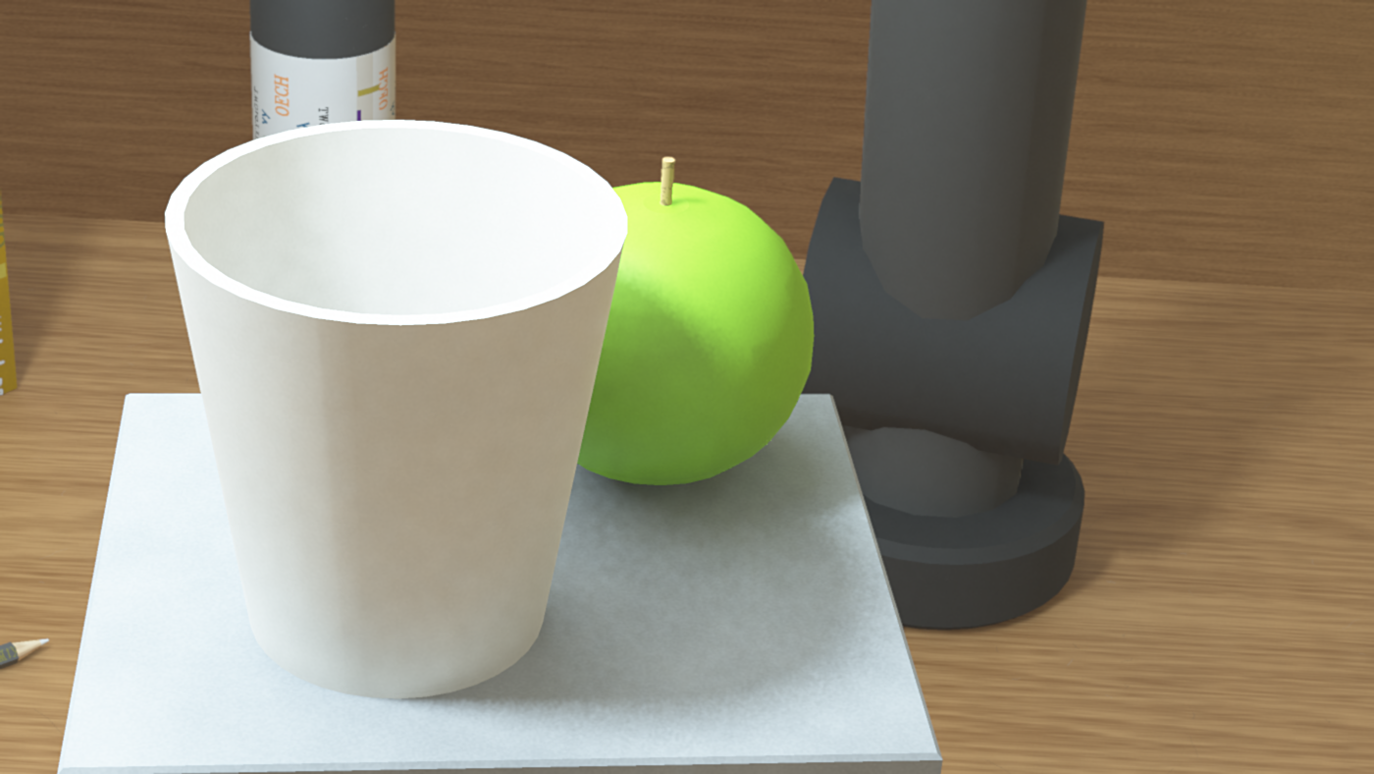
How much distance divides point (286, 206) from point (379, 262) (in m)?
0.024

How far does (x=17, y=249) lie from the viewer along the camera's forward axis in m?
1.101

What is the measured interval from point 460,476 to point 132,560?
3.93 inches

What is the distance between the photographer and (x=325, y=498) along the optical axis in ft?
1.458

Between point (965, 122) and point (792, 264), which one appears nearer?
point (792, 264)

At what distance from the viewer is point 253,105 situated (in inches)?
41.21

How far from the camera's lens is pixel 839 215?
864mm

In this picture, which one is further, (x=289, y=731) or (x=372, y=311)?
(x=372, y=311)

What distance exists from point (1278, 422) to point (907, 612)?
23.6cm

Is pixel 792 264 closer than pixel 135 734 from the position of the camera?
No

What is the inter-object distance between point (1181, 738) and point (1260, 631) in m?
0.077

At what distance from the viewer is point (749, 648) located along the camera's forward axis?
1.623 feet

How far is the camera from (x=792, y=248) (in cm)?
250.5

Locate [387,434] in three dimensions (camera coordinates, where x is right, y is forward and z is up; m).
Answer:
(-0.052, 0.434, -0.008)

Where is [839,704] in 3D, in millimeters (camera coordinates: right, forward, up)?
(30, 480, -61)

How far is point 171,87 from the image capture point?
275.7 centimetres

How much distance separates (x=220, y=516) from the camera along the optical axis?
0.524 meters
